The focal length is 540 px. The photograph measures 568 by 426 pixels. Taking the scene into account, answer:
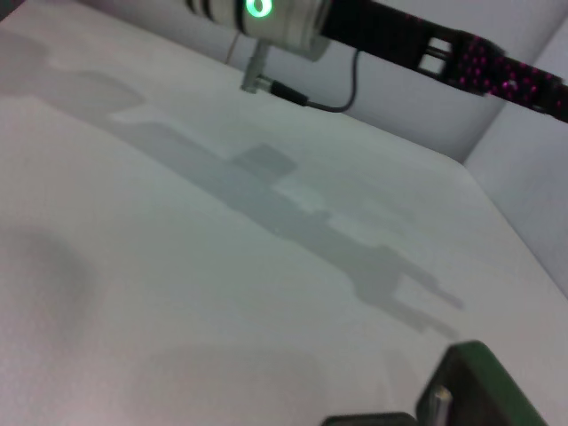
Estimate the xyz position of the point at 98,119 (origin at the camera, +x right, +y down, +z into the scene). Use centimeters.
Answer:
(-14.8, -7.4, 41.8)

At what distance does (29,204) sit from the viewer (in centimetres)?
31.2

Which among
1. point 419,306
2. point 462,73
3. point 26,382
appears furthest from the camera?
point 419,306

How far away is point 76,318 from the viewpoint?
26.5cm

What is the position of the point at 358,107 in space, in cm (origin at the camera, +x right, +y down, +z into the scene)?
(9.1, -14.2, 71.1)

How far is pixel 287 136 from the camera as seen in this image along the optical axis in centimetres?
57.3

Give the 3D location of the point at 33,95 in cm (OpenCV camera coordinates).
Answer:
(-19.0, -8.8, 40.1)

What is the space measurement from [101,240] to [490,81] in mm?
231

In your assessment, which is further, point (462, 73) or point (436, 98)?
point (436, 98)

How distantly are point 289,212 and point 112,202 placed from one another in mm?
151

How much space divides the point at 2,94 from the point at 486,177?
0.567m

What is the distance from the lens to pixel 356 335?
356 millimetres

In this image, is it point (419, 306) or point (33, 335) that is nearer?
point (33, 335)

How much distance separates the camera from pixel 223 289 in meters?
0.330

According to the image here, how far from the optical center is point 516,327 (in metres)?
0.463

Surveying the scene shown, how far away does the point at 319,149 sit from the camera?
58.5cm

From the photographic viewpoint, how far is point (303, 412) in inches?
11.20

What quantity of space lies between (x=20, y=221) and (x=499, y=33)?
597 mm

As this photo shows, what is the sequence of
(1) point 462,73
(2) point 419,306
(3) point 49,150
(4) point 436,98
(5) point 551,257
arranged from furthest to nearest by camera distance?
(4) point 436,98, (5) point 551,257, (2) point 419,306, (3) point 49,150, (1) point 462,73

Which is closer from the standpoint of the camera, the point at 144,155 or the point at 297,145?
the point at 144,155

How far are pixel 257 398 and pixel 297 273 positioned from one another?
118 millimetres

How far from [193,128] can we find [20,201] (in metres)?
0.199

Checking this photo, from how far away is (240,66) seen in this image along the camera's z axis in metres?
0.655
